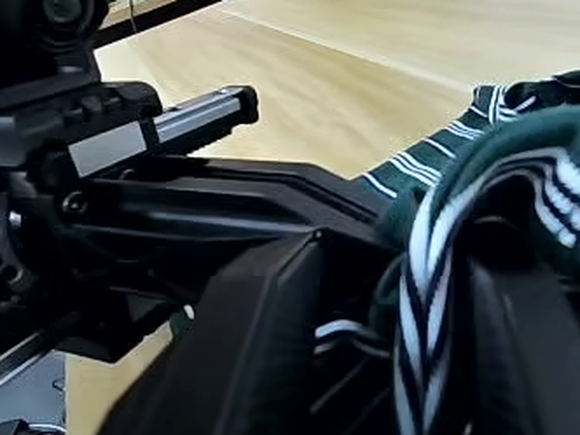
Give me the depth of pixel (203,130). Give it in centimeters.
16.7 centimeters

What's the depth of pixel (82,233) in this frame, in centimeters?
13.4 centimeters

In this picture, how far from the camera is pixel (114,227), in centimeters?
13.5 centimeters

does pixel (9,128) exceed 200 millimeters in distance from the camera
no

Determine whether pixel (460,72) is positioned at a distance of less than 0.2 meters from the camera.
no

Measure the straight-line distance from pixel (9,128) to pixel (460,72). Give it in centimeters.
26.0 centimeters

